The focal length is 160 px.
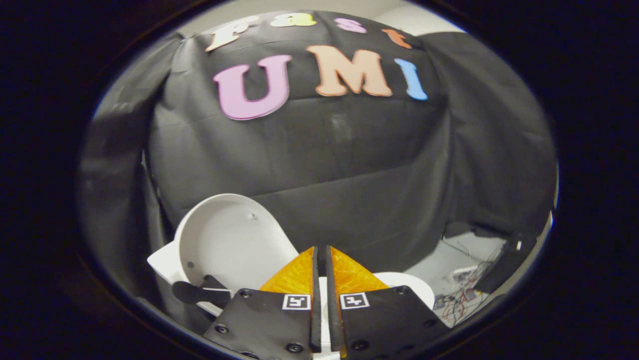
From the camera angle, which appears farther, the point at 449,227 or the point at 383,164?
the point at 449,227

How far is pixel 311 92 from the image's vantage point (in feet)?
1.645

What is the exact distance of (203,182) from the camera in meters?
0.498

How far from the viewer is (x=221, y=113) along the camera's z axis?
0.458 meters

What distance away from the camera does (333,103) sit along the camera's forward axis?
0.535 metres

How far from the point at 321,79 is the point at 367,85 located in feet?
0.620

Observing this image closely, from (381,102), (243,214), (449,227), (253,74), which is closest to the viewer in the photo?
(243,214)

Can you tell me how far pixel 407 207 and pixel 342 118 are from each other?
58.6cm

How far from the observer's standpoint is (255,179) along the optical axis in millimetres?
554

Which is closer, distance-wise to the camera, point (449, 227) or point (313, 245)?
point (313, 245)

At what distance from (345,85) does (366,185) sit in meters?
0.478

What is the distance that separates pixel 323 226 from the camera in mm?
661

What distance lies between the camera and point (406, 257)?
0.865 meters

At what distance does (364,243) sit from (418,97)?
898 millimetres

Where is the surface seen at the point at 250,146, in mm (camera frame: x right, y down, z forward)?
(-254, -163, 522)

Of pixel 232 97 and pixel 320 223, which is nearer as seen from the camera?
pixel 232 97

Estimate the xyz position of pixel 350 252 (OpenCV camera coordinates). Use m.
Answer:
(0.132, 0.364, 0.727)

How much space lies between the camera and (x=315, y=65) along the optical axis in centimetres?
46.0

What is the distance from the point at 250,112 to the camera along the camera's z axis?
19.00 inches

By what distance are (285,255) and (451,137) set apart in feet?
3.855

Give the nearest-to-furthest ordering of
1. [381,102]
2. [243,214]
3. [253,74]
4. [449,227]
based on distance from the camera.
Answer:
[243,214] → [253,74] → [381,102] → [449,227]

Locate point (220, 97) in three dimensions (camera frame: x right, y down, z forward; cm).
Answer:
(-38.6, -38.5, 43.4)

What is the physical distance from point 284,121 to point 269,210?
378 millimetres
